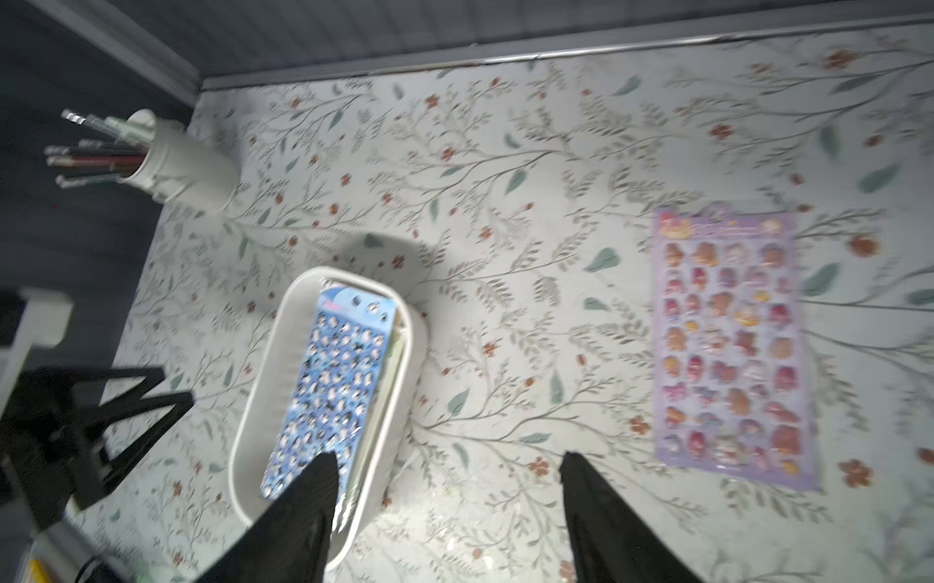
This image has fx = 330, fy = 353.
Query: Would the fingertips undershoot the box at x=267, y=384 if the gripper advanced 19in?
Result: No
Query: Holding the gripper in place, would the box at x=267, y=384 need a rightward shift to come in line with it?
Result: Yes
